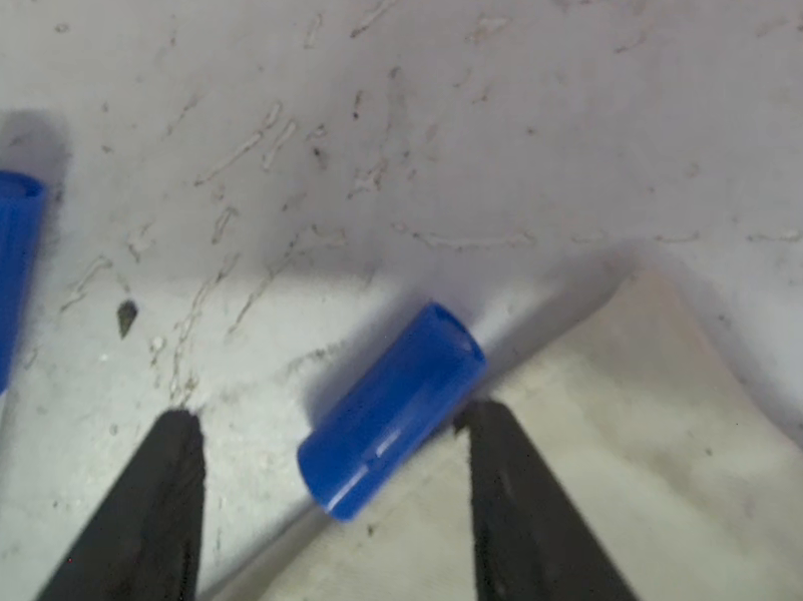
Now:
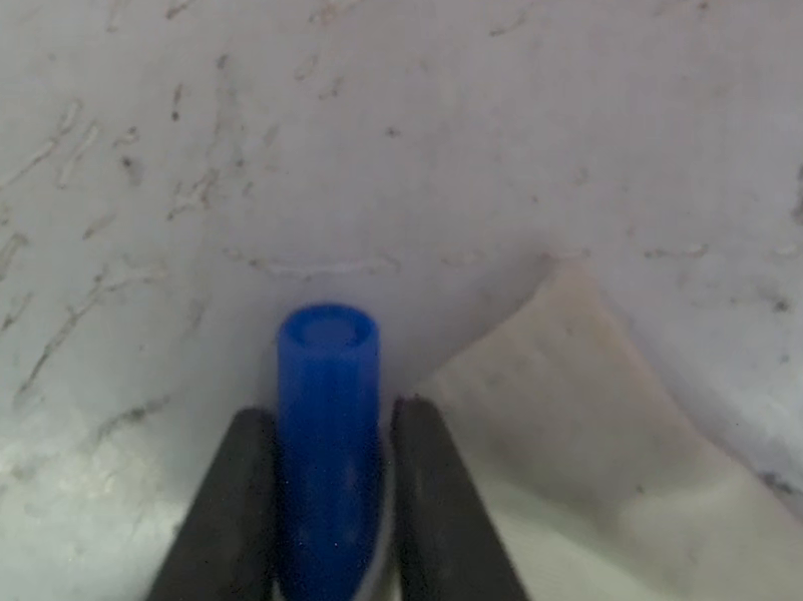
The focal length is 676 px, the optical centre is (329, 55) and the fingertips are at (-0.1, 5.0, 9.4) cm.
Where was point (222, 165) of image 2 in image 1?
[392, 156]
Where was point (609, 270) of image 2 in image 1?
[715, 251]
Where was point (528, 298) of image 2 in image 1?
[614, 293]
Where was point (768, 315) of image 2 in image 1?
out of view
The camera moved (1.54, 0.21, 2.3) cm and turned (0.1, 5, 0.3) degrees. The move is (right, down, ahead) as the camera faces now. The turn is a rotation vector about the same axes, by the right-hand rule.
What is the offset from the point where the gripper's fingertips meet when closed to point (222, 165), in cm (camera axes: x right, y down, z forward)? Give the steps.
Same point in image 1: (392, 156)
Lens distortion: small
Corrected for the turn = (392, 156) rotated by (-0.1, -5, -0.3) degrees = (333, 157)
Shift in x = 333 - 222 = 111 px
Pixels from centre = 333 - 329 = 4 px
Depth = (focal length * move right - pixels from centre * move ahead) / shift = (676 * 1.54 - 4 * 2.3) / 111 = (1041.04 - 9.2) / 111 = 1031.84 / 111 = 9.3 cm
Right of the camera = (x - centre x) * depth / focal length = (222 - 329) * 9.3 / 676 = -1.5 cm
Down from the camera = (y - centre y) * depth / focal length = (165 - 55) * 9.3 / 676 = 1.5 cm
From the fingertips = (right, down, depth) - fingertips = (-1.5, 1.5, 9.3) - (-0.1, 5.0, 9.4) = (-1.4, -3.5, -0.1) cm
Between the fingers? no
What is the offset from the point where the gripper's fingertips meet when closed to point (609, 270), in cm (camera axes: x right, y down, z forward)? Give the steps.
Same point in image 1: (715, 251)
Lens distortion: small
Corrected for the turn = (715, 251) rotated by (-0.1, -5, -0.3) degrees = (641, 242)
Shift in x = 641 - 609 = 32 px
Pixels from centre = 641 - 329 = 312 px
Depth = (focal length * move right - pixels from centre * move ahead) / shift = (676 * 1.54 - 312 * 2.3) / 32 = (1041.04 - 717.6) / 32 = 323.44 / 32 = 10.1 cm
Right of the camera: about 4.2 cm
Down from the camera: about 3.0 cm
From the fingertips = (right, down, depth) - fingertips = (4.2, 3.0, 10.1) - (-0.1, 5.0, 9.4) = (4.3, -2.0, 0.7) cm
Between the fingers? maybe
